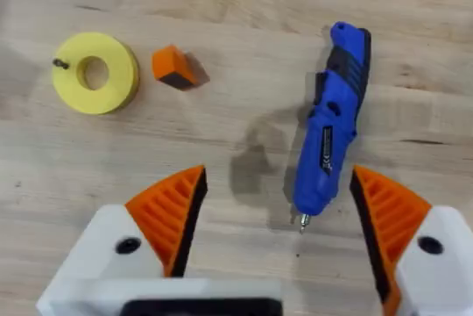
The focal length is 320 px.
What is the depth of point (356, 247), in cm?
38.2
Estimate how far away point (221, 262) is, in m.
0.382
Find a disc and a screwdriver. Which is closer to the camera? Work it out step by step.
Disc: pixel (93, 74), depth ≈ 36.1 cm
Screwdriver: pixel (332, 123), depth ≈ 32.7 cm
Compare the depths: 32.7 < 36.1
Closer to the camera: screwdriver
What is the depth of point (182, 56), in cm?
33.3
